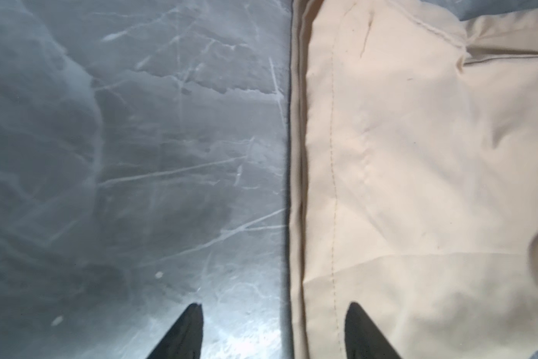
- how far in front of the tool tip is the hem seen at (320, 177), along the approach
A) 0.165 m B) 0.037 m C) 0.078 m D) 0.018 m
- C
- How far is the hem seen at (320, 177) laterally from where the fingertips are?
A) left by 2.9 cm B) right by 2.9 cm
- B
